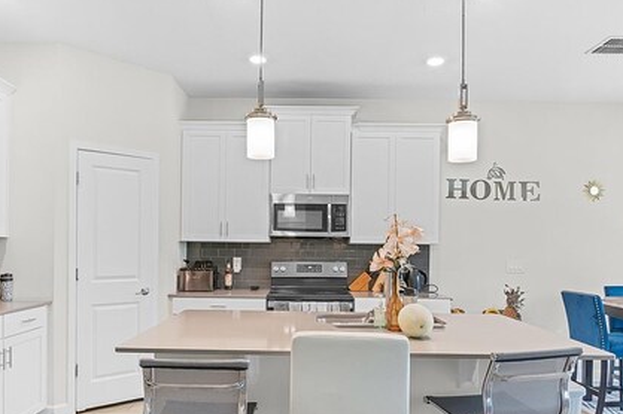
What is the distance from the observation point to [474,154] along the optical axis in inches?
111

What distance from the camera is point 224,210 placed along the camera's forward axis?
203 inches

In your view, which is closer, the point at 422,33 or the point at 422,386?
the point at 422,386

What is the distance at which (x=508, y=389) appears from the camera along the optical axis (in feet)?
6.71

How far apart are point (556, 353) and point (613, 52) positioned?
10.1 feet

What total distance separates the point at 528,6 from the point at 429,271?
2761 millimetres

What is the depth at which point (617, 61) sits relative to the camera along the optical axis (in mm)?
4485

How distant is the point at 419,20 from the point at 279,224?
2224mm

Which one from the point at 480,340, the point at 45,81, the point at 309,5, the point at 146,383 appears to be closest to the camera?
the point at 146,383

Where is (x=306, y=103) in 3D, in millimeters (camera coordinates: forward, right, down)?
(5601, -54, -1015)

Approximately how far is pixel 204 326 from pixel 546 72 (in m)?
3.62

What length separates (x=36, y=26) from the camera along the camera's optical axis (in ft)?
12.8

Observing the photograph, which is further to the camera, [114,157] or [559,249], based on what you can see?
[559,249]

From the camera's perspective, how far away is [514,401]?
2.06 m

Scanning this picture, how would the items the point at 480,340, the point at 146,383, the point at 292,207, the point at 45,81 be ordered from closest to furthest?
the point at 146,383
the point at 480,340
the point at 45,81
the point at 292,207

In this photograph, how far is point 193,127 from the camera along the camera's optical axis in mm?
5189

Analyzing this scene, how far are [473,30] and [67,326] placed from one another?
3584 millimetres

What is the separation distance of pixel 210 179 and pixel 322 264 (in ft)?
4.37

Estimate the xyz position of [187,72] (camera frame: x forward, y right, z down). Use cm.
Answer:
(484, -106, -114)

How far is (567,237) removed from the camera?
18.4 feet

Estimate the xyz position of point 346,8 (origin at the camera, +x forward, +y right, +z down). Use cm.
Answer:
(353, 21, -122)

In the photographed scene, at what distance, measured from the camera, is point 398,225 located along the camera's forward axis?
8.59 ft

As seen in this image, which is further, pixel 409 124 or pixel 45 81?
pixel 409 124
